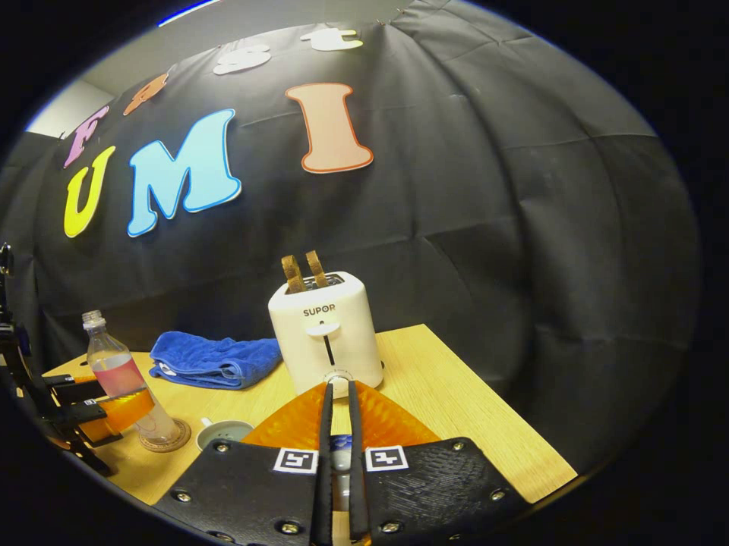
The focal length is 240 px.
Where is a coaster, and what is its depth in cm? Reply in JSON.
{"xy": [182, 429], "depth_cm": 20.2}
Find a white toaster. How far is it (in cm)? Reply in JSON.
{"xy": [321, 317], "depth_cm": 25.5}
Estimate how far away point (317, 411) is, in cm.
10.4
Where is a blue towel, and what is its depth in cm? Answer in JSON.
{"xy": [196, 361], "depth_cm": 39.1}
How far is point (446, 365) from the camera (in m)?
0.30
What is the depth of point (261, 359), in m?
0.38
